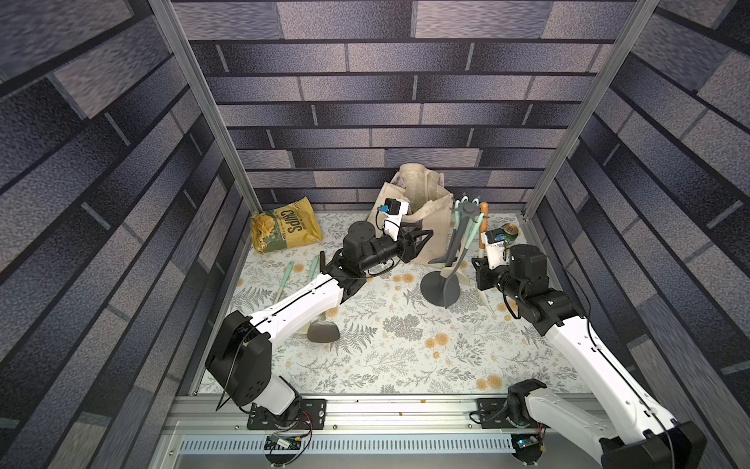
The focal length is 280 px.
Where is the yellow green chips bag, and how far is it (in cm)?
(296, 223), 109.7 cm
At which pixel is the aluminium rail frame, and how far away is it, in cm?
(422, 434), 75.3 cm
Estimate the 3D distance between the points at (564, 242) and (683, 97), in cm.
52.3
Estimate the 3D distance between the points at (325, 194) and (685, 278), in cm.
110.5
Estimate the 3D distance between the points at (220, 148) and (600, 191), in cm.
125.0
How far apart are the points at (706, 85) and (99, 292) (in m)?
1.290
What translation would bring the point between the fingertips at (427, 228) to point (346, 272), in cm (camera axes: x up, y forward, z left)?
-9.8, -10.9, 19.2
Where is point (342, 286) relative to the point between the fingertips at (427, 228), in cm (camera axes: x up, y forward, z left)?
-12.2, -14.2, 19.6
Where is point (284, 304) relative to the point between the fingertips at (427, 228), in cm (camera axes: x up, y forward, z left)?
-14.2, -21.3, 29.0
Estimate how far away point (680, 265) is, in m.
0.635
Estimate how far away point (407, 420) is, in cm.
75.3
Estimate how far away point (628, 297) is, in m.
0.767
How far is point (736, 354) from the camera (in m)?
0.536
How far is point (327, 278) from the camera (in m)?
0.582
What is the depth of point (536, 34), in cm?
77.3
